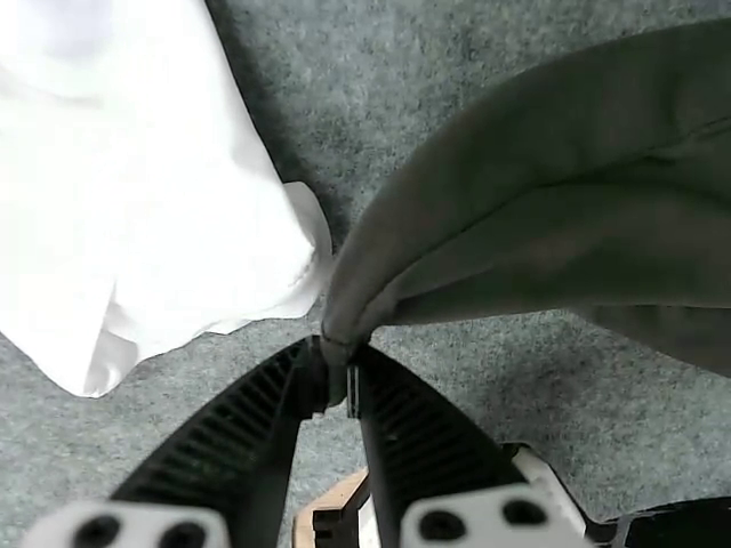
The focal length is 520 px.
Q1. Need depth of the spot at (158, 112) from the camera. Answer in mm. Answer in a sentence.
A1. The distance from the camera to the spot at (158, 112) comes out to 158mm.

Q2. In this photo, does the spot at (268, 144) lie less than 300mm from the point the shot was taken from? Yes or no?
A2. Yes

Q3. In three-dimensional space, how far apart are the spot at (442, 386) and the spot at (66, 531) (mm)? Answer in a sentence.
A3. The 3D distance between the spot at (442, 386) and the spot at (66, 531) comes to 180mm.

Q4. Does the camera see the spot at (311, 35) from a shorter distance than the spot at (442, 386)? Yes or no?
A4. Yes

